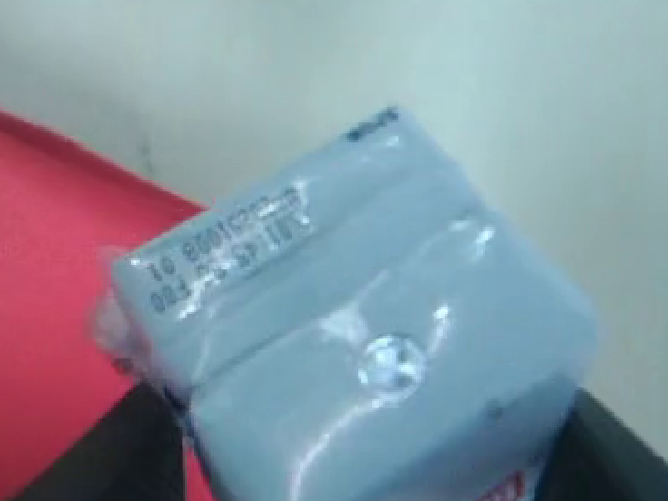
Query: Taking the spot at pixel (15,20) as the closer one, how much farther is the spot at pixel (601,39), in mm? Answer in a sentence.
Result: From the camera, the spot at pixel (601,39) is more distant than the spot at pixel (15,20) by 176 mm.
Query: Which one's nearer, the spot at pixel (416,452) or the spot at pixel (618,409)? Answer in a sentence.
Result: Between the spot at pixel (618,409) and the spot at pixel (416,452), the nearer to the camera turns out to be the spot at pixel (416,452).
Query: camera to the spot at pixel (146,231) distance pls
Report lengths in mm. Answer in a sentence.
Result: The distance between the lens and the spot at pixel (146,231) is 243 mm.
Query: i need the depth for the spot at pixel (314,425)
Report lengths in mm. Answer in a sentence.
Result: The depth of the spot at pixel (314,425) is 94 mm.
